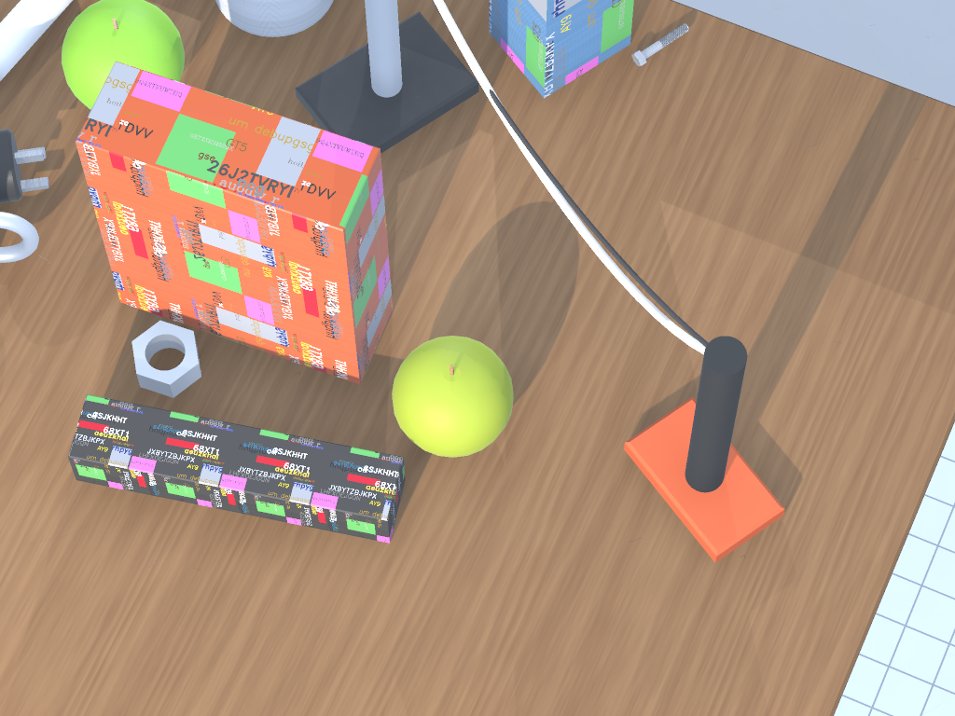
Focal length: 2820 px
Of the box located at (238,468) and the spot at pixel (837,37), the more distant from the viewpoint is the spot at pixel (837,37).
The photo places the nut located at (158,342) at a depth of 175 centimetres.
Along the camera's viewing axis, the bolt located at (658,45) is 184 centimetres out.
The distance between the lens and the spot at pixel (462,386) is 167 centimetres.
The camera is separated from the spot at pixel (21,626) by 168 centimetres.
